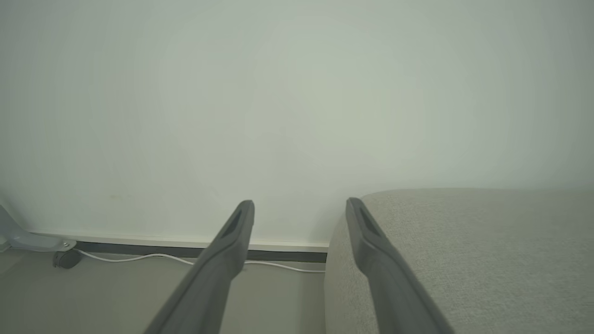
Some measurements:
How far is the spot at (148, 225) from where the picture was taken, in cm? Maybe 66.5 cm.
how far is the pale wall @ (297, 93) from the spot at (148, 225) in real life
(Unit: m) That's roughly 0.573 m.
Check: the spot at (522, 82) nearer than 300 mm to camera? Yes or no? no
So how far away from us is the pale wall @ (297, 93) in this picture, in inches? The pale wall @ (297, 93) sits about 17.8 in away.
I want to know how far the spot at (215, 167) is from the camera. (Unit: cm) I'd estimate 55.1 cm.
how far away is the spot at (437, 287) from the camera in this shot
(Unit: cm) It's roughly 22.0 cm from the lens.
